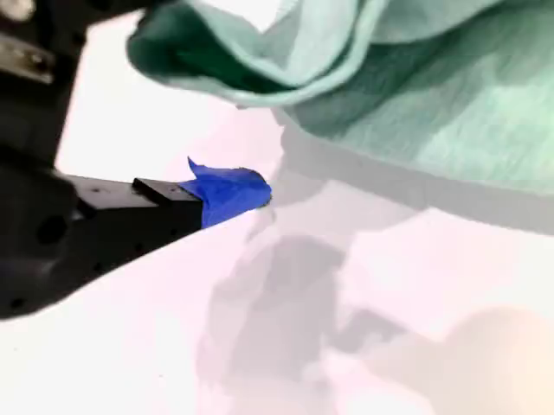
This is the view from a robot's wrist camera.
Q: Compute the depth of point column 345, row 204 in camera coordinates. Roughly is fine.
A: 13 centimetres.
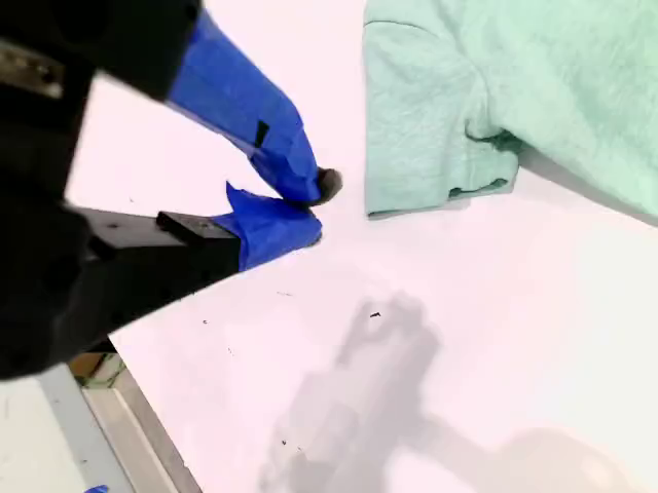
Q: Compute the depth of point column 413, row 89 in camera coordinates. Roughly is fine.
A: 21 centimetres.
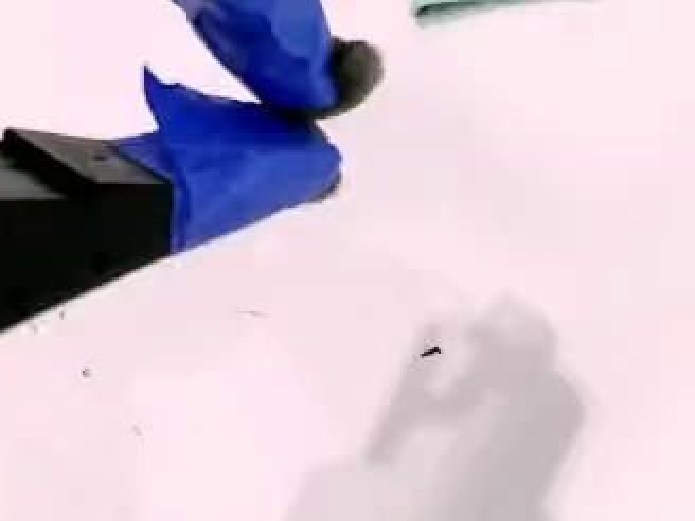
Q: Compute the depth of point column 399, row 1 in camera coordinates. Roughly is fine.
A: 23 centimetres.
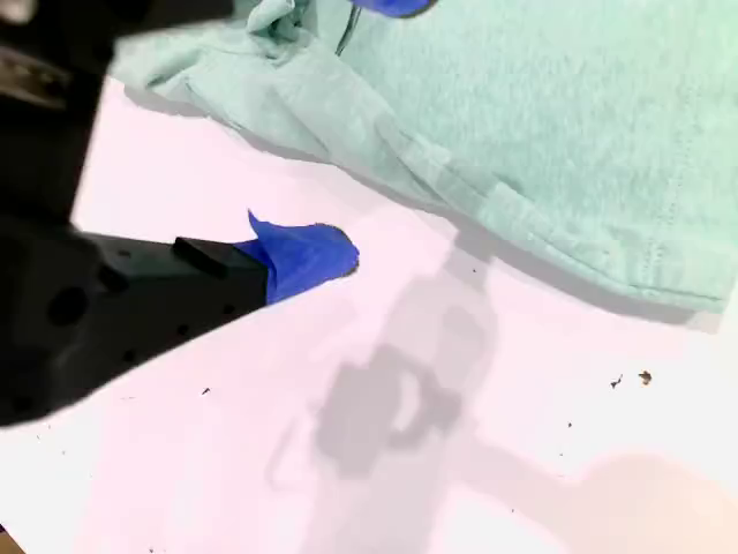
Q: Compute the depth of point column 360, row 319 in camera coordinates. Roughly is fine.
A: 20 centimetres.
